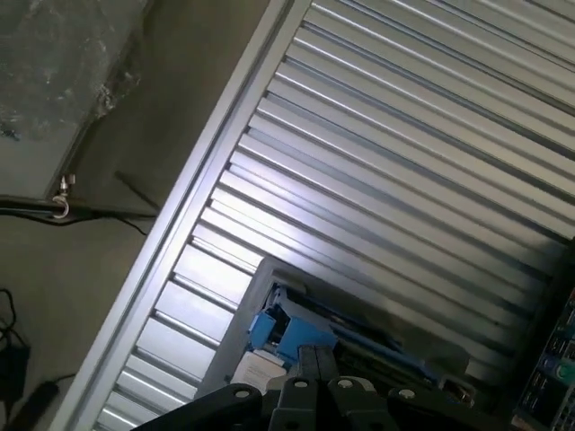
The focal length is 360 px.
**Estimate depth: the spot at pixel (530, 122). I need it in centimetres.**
33.8 centimetres

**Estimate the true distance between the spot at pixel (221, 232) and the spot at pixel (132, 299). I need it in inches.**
4.2 inches

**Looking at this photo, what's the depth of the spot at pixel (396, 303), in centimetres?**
33.3 centimetres

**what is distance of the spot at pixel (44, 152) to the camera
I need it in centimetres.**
106.3 centimetres

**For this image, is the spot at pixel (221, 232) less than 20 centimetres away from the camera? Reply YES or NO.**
NO

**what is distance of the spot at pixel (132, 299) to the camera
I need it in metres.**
0.339 metres

